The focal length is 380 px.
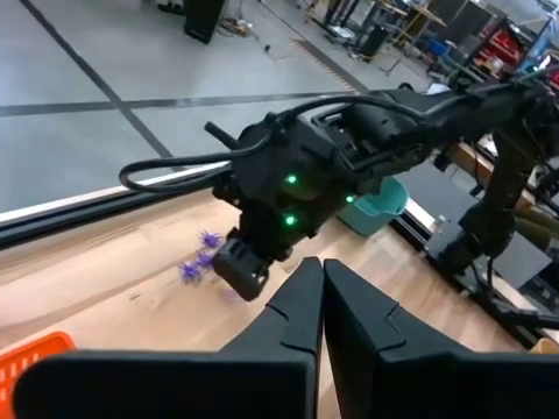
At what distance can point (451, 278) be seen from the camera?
0.724m

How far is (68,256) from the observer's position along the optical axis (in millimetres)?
398

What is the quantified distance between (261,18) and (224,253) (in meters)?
5.373

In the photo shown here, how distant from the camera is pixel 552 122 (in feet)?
1.352

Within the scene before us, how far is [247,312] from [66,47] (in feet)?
8.327

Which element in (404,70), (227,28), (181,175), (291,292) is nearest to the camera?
(291,292)

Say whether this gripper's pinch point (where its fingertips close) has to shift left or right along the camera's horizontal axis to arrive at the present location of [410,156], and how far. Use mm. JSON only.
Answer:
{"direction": "right", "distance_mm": 101}

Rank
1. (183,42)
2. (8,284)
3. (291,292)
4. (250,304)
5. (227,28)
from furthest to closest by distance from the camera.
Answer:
(227,28), (183,42), (250,304), (8,284), (291,292)

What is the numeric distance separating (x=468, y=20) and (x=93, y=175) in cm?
509.2

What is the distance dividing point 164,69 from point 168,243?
8.644ft

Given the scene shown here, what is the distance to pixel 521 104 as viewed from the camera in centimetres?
39.5

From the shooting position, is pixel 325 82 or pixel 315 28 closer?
pixel 325 82

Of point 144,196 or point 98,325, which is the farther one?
point 144,196

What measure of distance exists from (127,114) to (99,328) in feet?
6.598

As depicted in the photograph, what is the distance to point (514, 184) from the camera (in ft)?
1.776

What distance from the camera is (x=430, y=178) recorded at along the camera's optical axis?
5.411ft

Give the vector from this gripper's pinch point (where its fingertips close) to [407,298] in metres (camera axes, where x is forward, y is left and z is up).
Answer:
(0.518, -0.202, -0.130)

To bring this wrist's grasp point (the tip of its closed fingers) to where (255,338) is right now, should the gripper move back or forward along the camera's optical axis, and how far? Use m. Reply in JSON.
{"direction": "back", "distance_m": 0.047}

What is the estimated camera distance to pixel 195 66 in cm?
305.3

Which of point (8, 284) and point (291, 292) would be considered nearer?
point (291, 292)

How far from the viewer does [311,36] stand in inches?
214.16

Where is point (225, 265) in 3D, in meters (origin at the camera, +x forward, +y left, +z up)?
(0.342, 0.048, -0.051)

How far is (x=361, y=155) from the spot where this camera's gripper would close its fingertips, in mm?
227

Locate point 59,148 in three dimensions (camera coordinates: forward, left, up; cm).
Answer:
(170.0, 97.6, 27.2)

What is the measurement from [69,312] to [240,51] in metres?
3.815

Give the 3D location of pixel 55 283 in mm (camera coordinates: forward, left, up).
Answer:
(372, 219, -72)

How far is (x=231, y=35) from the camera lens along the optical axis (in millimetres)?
3986
